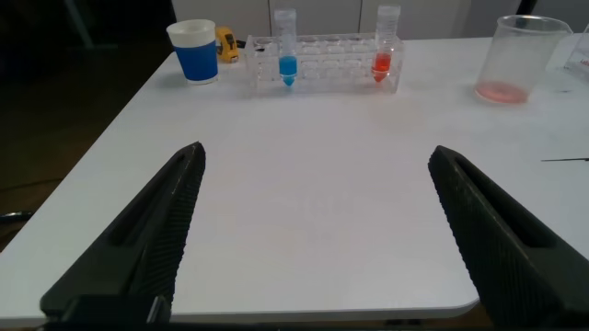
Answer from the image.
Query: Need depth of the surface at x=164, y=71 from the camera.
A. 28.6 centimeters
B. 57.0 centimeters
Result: B.
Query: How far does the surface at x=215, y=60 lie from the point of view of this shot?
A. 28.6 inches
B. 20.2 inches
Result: B.
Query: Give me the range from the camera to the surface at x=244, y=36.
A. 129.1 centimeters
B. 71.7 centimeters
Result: A.
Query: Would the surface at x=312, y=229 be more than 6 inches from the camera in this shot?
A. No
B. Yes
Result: B.
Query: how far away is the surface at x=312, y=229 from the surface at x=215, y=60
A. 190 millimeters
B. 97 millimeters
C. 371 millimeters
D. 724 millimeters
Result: C.
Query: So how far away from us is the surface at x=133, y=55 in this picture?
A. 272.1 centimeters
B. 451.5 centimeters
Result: A.
